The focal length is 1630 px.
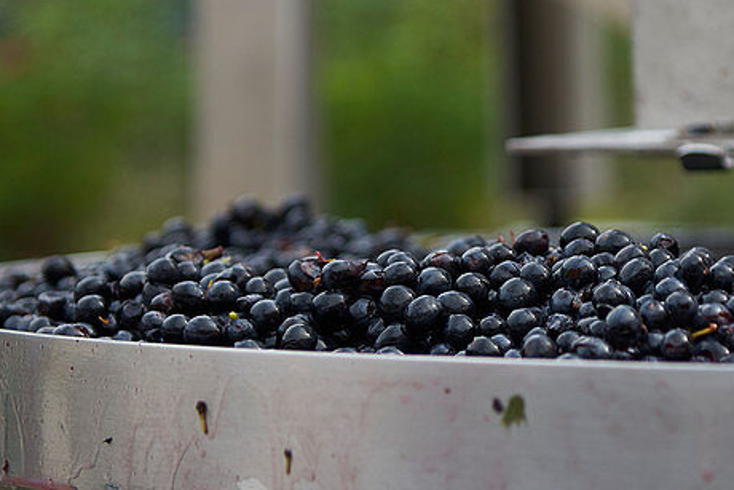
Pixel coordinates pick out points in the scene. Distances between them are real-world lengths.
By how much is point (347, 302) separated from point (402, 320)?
2.2 inches

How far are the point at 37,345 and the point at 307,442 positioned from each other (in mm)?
230

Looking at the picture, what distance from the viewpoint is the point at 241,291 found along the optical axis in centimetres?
120

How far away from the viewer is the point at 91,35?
8951 millimetres

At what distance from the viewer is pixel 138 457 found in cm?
104

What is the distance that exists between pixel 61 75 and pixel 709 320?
25.4 ft

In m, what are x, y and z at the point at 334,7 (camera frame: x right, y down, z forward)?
(-0.18, -1.32, 9.11)

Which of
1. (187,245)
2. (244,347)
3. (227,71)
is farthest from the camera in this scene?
(227,71)

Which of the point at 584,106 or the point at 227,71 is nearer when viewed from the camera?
the point at 227,71

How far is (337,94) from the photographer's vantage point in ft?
27.3

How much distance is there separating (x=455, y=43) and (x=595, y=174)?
11.3 feet

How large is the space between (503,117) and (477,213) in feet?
9.13

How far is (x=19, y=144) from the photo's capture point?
323 inches

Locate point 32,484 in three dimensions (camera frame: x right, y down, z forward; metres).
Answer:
(-0.21, 0.15, 1.11)

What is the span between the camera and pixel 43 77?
332 inches

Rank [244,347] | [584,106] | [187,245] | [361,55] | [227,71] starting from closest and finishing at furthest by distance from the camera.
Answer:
1. [244,347]
2. [187,245]
3. [227,71]
4. [584,106]
5. [361,55]

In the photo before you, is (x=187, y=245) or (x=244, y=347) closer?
(x=244, y=347)

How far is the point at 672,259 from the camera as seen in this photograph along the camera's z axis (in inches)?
44.1

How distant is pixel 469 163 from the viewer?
8.34 meters

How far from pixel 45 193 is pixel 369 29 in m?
2.02

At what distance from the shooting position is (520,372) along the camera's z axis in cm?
93

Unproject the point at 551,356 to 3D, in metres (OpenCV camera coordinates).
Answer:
(0.11, 0.07, 1.01)

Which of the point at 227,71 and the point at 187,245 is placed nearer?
the point at 187,245
